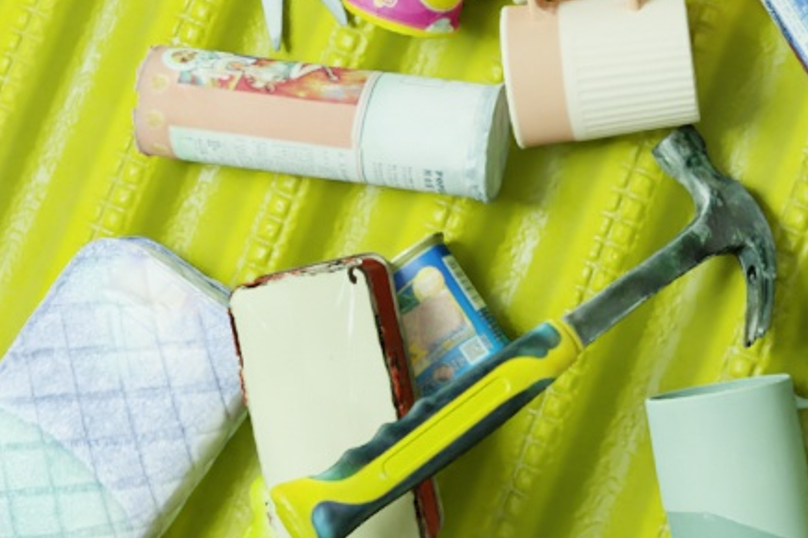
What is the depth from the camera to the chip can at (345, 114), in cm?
101.0
